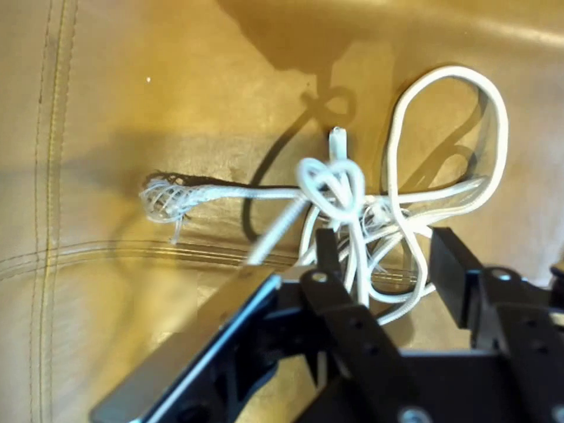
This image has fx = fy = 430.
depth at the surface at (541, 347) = 86 mm
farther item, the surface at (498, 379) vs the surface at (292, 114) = the surface at (292, 114)
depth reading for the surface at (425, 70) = 274 mm
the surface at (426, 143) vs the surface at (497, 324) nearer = the surface at (497, 324)
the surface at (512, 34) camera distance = 266 mm
